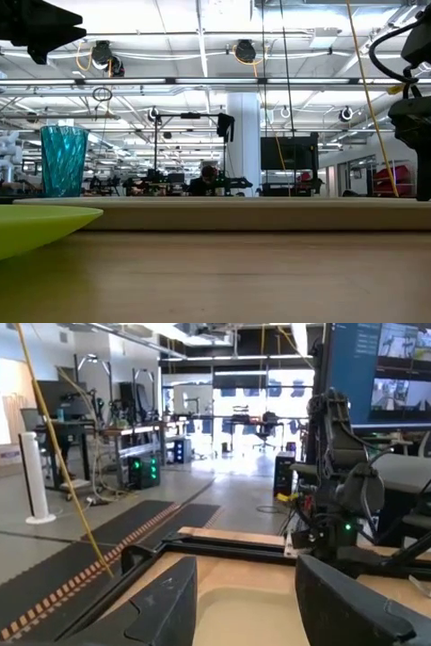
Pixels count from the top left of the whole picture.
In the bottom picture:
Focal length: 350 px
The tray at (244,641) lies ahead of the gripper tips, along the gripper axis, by 0.327 metres.
